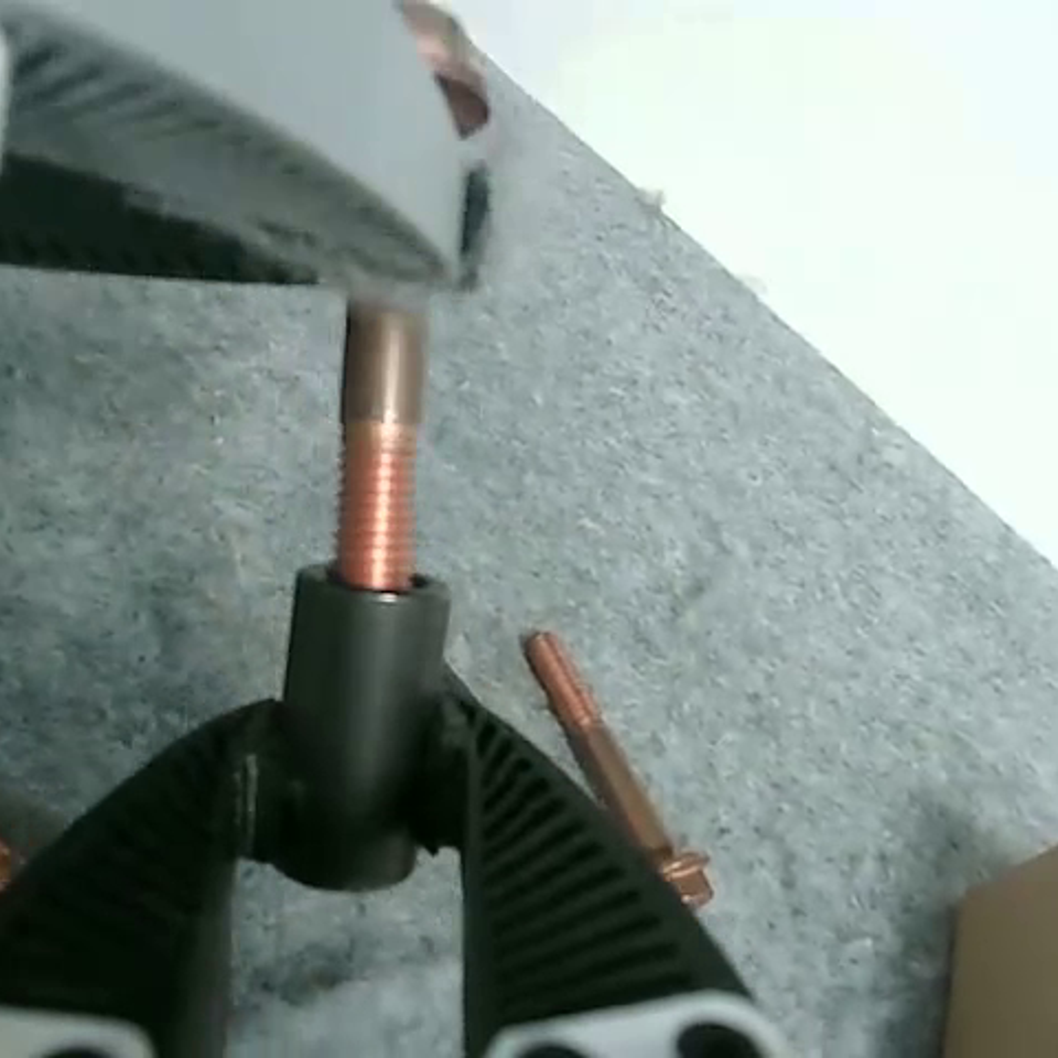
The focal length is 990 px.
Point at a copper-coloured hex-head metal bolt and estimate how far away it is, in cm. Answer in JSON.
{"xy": [609, 772], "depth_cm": 23.5}
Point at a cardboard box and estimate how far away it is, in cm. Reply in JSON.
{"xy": [1021, 953], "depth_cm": 23.0}
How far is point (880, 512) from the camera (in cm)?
37.9
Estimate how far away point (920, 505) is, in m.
0.40
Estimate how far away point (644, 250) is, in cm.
43.4
